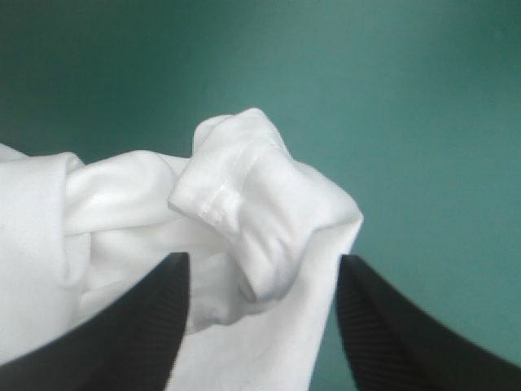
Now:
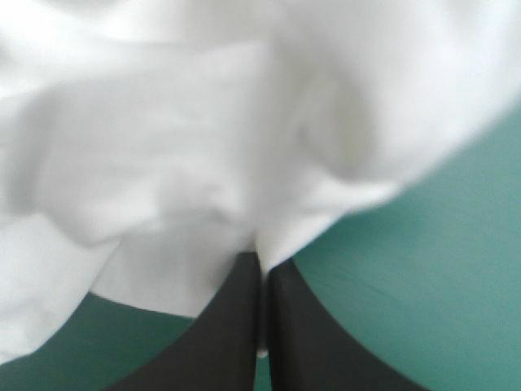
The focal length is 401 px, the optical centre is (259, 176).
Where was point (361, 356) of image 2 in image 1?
on the gripper
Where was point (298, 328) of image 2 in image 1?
on the gripper
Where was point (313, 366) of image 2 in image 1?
on the gripper
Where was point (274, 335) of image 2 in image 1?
on the gripper
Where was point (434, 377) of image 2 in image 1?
out of view
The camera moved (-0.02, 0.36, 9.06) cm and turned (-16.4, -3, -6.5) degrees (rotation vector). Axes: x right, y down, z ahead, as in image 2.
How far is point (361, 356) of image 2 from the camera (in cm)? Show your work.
Same point in image 1: it moves with the camera, so can't triangulate
Estimated depth ≈ 7.0 cm
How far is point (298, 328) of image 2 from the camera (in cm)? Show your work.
Same point in image 1: it moves with the camera, so can't triangulate
Estimated depth ≈ 7.9 cm
